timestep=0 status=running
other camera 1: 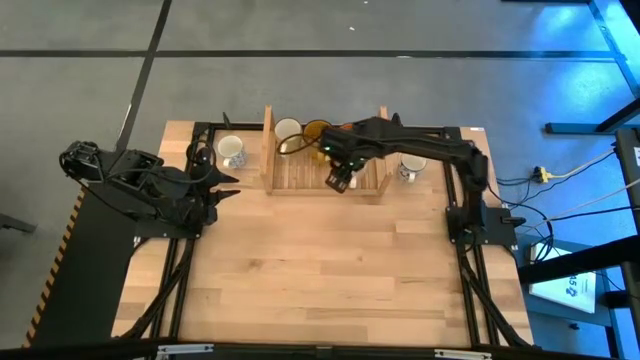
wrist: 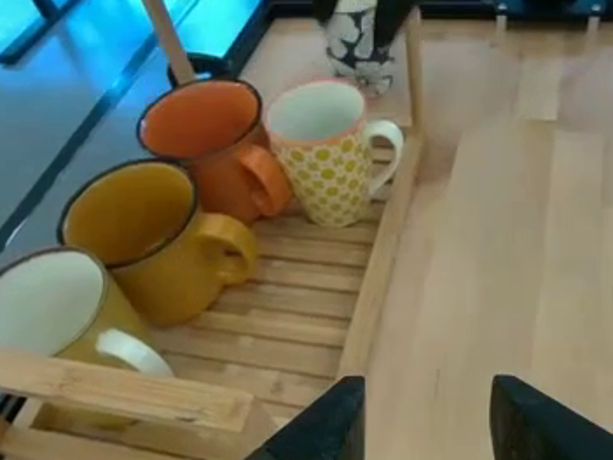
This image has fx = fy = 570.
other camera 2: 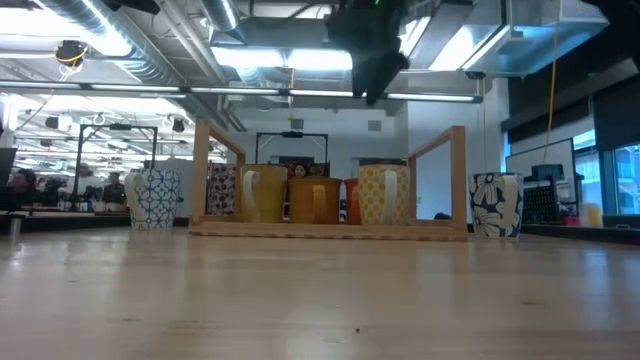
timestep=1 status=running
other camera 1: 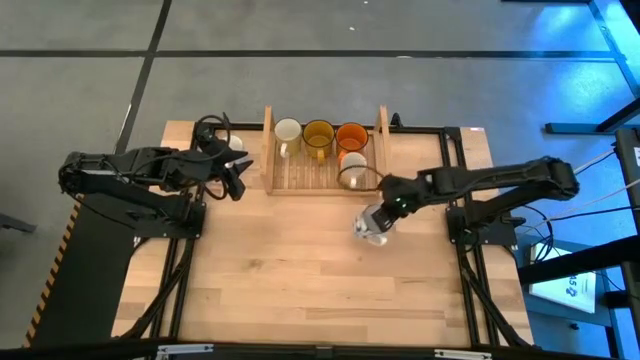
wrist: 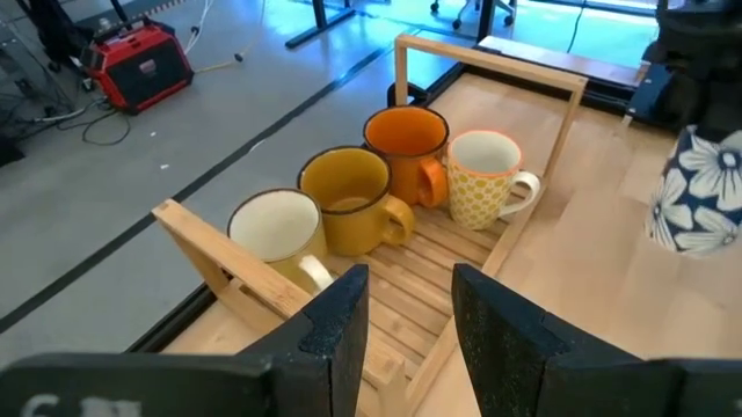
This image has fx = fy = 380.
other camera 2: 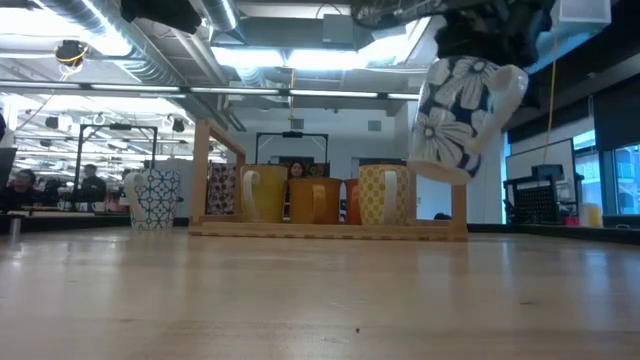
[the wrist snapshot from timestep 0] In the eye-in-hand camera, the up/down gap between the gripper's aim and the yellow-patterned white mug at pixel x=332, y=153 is 0.4 inches up.
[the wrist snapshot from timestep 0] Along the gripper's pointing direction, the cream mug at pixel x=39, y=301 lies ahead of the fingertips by 9.8 inches.
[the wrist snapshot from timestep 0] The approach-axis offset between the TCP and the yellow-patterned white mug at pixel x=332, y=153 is 14.5 inches.
